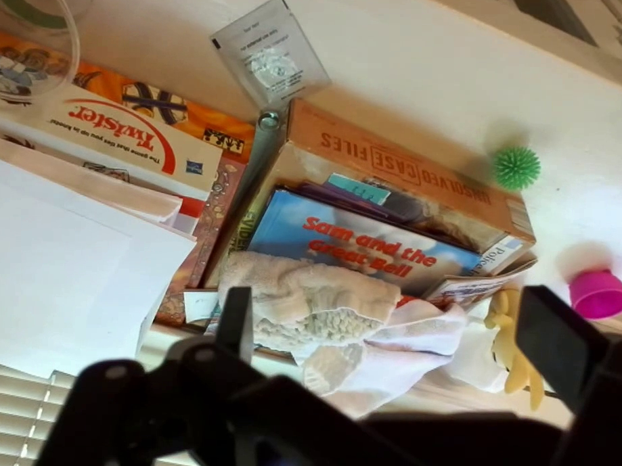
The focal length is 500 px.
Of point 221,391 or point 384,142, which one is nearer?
point 221,391

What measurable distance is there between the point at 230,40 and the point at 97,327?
0.920ft

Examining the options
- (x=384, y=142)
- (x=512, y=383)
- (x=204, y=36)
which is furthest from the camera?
(x=512, y=383)

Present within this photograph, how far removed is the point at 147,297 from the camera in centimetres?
42.0

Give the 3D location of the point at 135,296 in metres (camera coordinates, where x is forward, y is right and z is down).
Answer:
(0.419, -0.150, 0.054)

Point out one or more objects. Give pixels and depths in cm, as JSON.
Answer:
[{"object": "towel", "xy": [306, 291], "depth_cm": 43.7}, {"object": "pink cup", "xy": [600, 293], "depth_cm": 54.9}, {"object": "green spiky ball", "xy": [516, 168], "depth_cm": 44.9}, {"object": "blue book", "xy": [359, 239], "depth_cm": 44.1}]

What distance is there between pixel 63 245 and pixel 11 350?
192 mm

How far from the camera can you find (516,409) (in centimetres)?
70.9

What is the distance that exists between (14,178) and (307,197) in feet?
0.693

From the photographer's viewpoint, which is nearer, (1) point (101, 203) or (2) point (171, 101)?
(1) point (101, 203)

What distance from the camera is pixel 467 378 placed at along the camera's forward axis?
657mm

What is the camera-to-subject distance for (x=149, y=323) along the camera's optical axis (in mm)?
471

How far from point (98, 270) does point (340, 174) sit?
20.8cm

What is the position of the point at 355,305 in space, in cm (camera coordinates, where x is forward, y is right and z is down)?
(42.1, 3.8, 6.1)

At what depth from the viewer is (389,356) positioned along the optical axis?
532 millimetres

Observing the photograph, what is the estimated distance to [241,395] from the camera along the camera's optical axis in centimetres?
9.3

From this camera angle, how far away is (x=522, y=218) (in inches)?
18.35

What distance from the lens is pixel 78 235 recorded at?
0.363 metres
